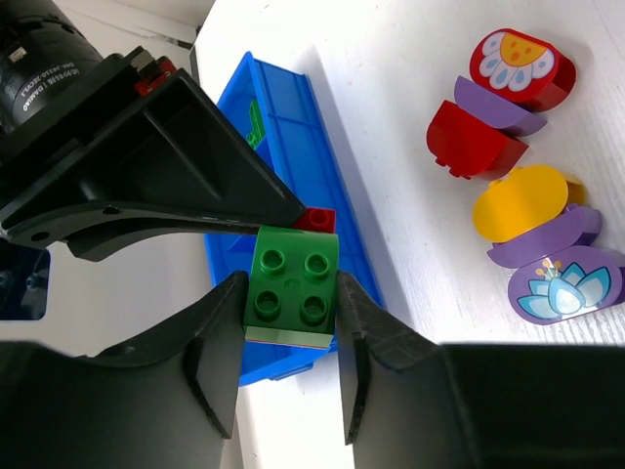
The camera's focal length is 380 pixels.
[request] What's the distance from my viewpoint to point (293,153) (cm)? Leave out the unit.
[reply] 40.0
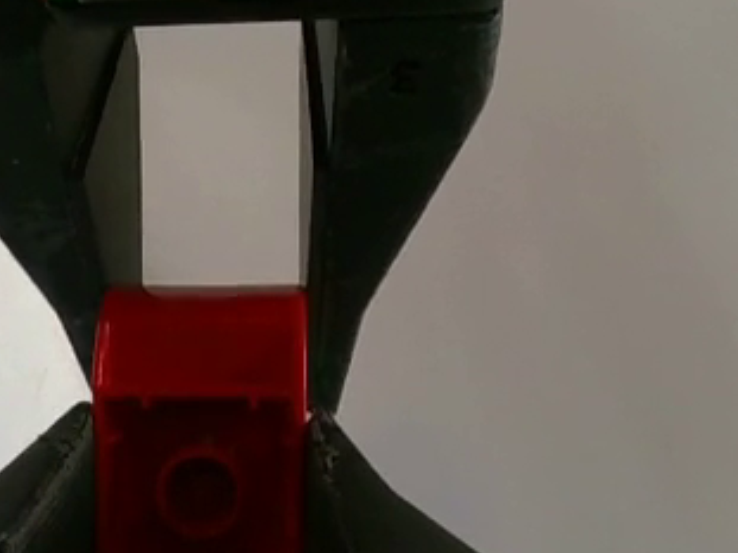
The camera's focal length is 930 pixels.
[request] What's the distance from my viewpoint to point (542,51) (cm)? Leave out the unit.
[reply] 62.2
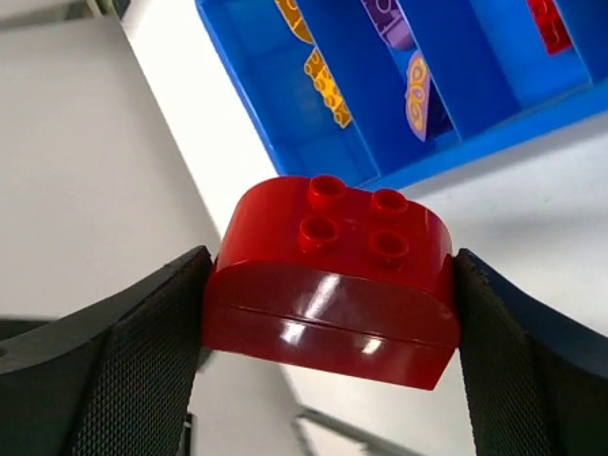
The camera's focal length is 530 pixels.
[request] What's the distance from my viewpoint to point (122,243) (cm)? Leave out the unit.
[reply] 83.9
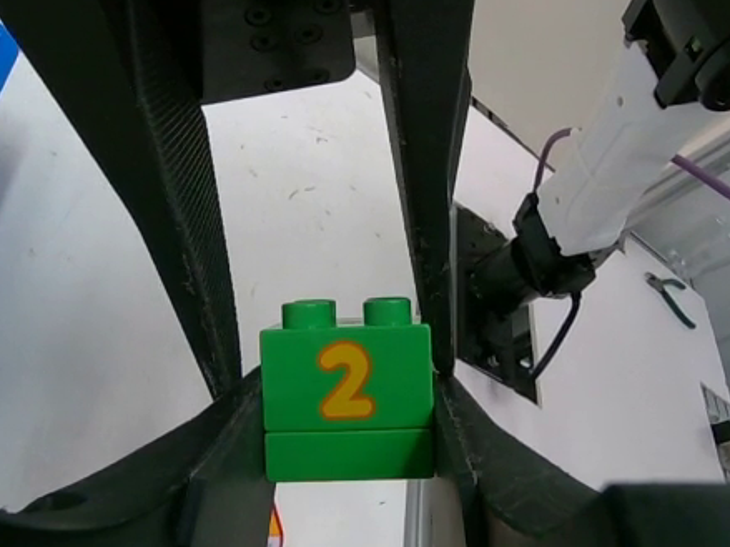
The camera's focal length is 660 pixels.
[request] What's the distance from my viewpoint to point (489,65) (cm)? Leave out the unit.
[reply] 82.4
